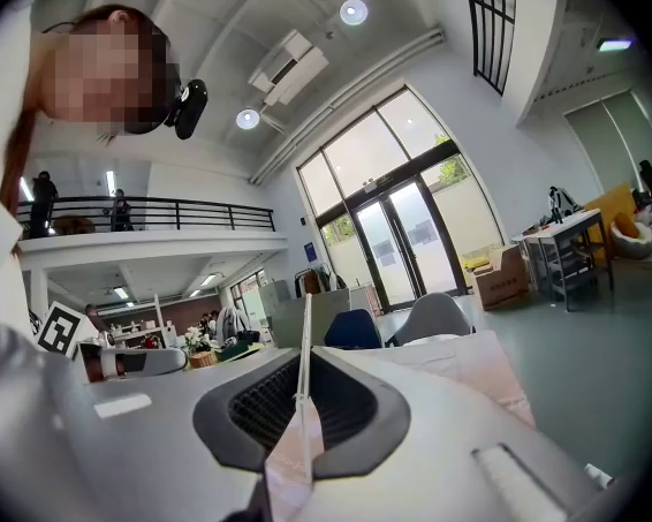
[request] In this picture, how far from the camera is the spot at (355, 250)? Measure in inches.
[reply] approximately 159.5 inches
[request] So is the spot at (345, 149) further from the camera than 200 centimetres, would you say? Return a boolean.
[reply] true
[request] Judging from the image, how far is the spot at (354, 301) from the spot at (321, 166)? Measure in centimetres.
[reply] approximately 356.4 centimetres
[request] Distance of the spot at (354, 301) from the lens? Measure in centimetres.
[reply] approximately 345.8 centimetres
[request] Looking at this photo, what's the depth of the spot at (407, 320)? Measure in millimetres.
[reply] approximately 1103 millimetres
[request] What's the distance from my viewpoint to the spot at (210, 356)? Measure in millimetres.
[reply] approximately 1033 millimetres
